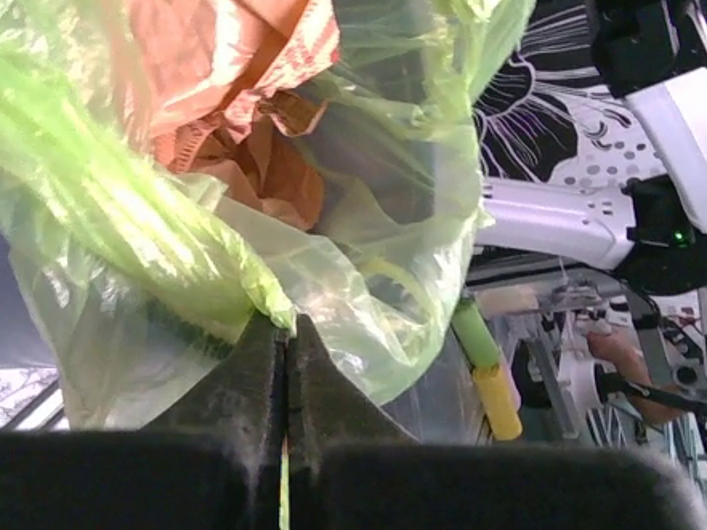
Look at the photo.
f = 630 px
The distance between the lens and point (196,287) is 124 millimetres.
The camera sees point (520,120) at a depth of 846 millimetres.
In this image, the depth of point (157,356) is roughly 130 millimetres.
Between point (196,239) and point (374,28), the one that comes first in depth is point (196,239).
Point (157,356) lies at a distance from point (520,120) of about 791 millimetres.
